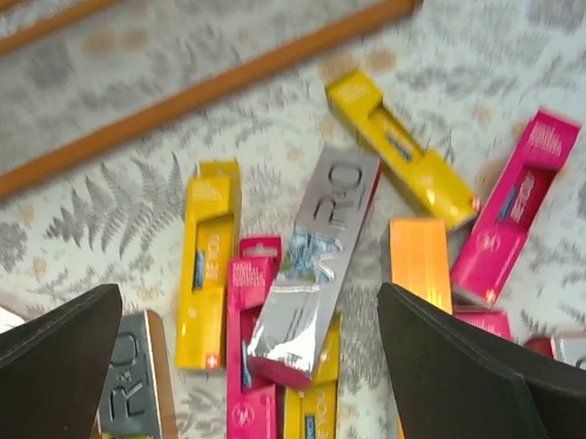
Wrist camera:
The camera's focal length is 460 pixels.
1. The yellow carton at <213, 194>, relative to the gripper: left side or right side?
That's left.
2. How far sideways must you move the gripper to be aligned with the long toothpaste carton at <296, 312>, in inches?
About 1.2 in right.
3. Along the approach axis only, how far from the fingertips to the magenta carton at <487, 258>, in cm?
12.2 cm ahead.
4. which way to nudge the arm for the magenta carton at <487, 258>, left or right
For the magenta carton at <487, 258>, it's right.
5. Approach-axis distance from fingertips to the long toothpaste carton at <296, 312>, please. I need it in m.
About 0.075 m, forward only.
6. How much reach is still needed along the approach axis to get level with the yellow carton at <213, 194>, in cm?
19.4 cm along the approach axis.
